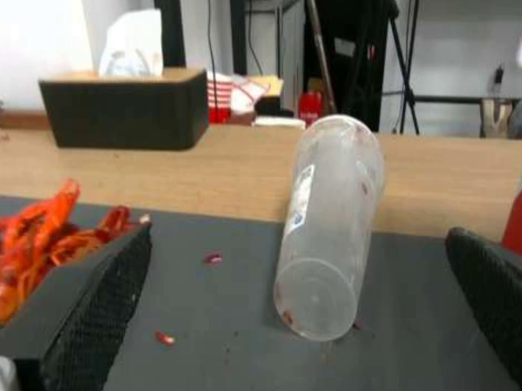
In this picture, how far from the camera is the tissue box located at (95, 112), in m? about 0.52 metres
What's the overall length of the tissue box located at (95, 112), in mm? about 236 millimetres
